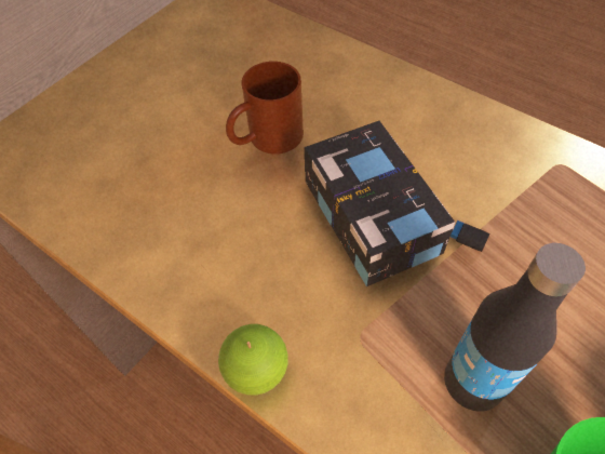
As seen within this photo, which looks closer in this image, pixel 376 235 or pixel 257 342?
pixel 257 342

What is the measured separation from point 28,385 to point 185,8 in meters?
1.05

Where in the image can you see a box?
(376, 202)

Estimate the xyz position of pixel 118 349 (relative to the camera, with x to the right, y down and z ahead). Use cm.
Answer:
(-44.3, 29.5, 130.1)

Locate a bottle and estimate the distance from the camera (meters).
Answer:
(512, 330), 0.386 meters

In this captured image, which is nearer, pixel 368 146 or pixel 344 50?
pixel 368 146

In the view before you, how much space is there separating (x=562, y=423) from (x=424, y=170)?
12.77 inches

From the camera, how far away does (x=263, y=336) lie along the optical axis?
1.643 ft

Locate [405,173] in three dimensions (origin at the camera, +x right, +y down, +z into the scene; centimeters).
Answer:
(11.4, -5.9, 59.4)

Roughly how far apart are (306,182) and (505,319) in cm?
33.9

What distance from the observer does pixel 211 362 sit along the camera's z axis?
549mm

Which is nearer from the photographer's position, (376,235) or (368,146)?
(376,235)

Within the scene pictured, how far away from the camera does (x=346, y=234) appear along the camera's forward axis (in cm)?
58.9

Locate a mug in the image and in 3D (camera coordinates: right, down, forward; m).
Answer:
(270,117), at (-0.038, -0.132, 0.649)

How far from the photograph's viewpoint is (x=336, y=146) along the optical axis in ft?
2.03

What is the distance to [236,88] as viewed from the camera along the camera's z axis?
2.546 feet

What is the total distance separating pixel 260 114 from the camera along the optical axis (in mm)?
647

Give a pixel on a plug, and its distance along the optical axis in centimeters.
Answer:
(470,236), 60.7 centimeters

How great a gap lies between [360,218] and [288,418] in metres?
0.21

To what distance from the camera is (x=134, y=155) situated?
710mm

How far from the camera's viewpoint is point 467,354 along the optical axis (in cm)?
45.0
